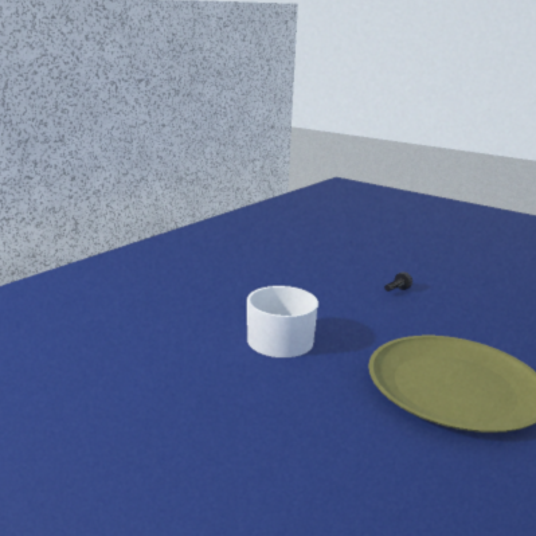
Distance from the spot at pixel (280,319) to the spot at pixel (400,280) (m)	0.249
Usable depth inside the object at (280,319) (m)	0.043
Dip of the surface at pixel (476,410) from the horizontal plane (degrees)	0
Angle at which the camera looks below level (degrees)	23
